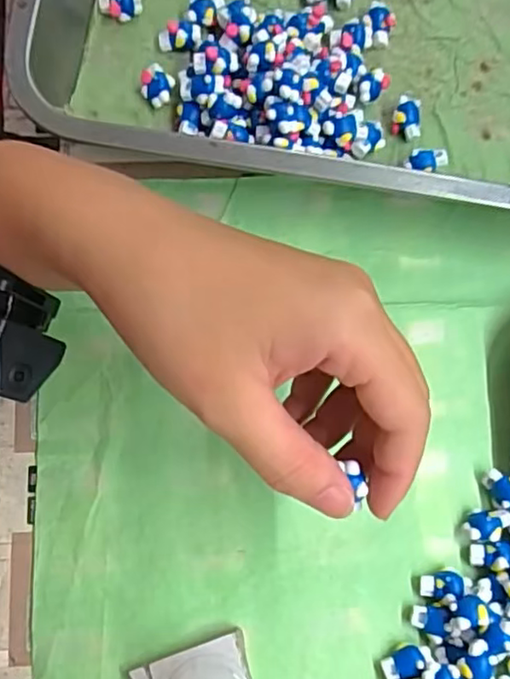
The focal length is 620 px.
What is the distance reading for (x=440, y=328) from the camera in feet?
1.039

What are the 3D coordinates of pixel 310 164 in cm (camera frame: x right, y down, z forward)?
(2.4, -7.6, 30.0)

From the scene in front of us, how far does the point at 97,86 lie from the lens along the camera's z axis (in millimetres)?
358

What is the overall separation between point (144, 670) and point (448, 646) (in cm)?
13.3

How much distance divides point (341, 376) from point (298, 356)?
1.6 cm

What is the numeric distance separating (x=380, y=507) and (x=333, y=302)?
80 millimetres

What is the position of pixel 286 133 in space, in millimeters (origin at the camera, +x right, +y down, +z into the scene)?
(15, -95, 318)

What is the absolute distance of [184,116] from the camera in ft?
1.123

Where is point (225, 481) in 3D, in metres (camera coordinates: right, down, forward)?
(-0.014, 0.070, 0.286)

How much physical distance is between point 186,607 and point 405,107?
0.893 feet

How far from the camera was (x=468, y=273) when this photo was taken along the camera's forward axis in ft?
1.080

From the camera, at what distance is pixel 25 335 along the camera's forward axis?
0.239 meters

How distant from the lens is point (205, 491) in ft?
0.931

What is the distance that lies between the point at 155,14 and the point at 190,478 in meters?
0.259

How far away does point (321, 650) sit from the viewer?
262 millimetres

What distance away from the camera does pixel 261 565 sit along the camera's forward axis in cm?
27.3

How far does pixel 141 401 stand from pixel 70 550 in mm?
76

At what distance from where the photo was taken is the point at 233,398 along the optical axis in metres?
0.187
